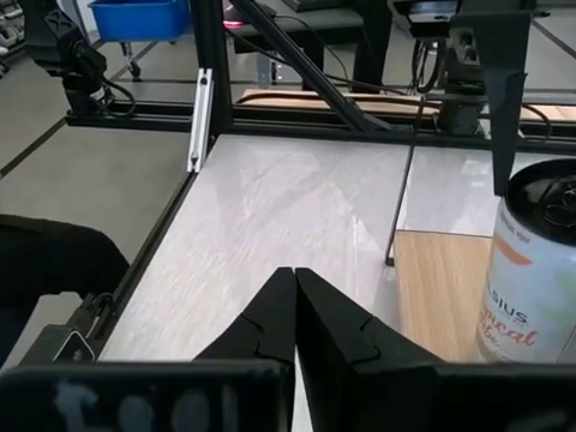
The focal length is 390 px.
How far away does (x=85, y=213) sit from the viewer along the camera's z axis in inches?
69.60

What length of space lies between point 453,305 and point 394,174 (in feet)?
0.85

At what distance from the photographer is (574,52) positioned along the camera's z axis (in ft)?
11.33

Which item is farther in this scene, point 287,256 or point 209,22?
point 209,22

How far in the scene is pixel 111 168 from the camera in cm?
206.2

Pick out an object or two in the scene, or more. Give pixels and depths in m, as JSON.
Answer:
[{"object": "held can", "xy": [564, 264], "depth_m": 0.185}]

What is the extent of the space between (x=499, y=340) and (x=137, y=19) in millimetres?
2702

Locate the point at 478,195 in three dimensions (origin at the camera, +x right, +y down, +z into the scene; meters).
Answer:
(0.241, -0.027, 0.516)

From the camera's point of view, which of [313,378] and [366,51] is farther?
[366,51]

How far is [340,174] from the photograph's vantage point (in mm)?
547

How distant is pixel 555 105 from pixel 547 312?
0.64 metres

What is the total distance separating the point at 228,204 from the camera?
1.631 feet

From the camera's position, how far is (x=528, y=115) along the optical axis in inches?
25.43

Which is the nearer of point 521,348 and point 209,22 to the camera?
point 521,348

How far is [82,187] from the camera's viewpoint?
1922mm

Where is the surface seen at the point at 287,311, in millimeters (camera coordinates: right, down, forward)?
(0, 19, 77)

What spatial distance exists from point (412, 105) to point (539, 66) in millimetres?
3300

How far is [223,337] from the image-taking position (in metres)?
0.07
